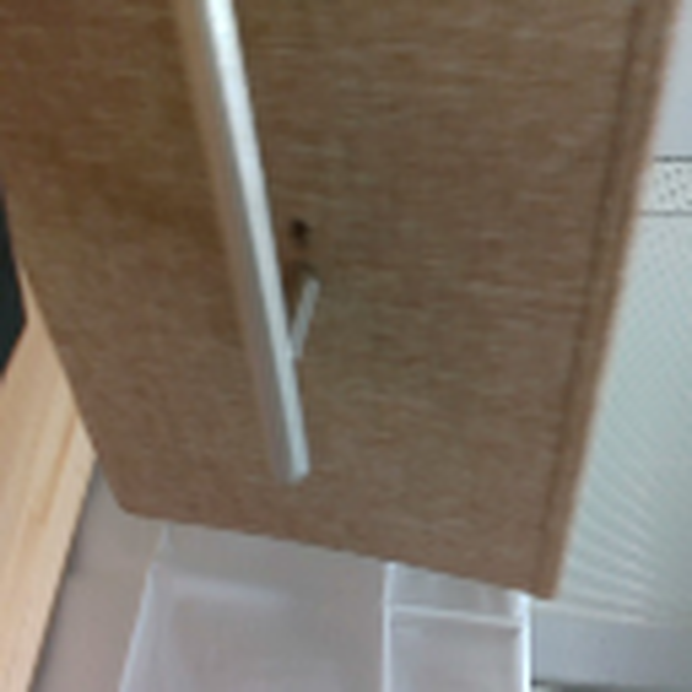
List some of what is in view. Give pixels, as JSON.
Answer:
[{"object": "silver bar handle", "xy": [251, 245]}]

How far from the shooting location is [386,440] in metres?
0.237
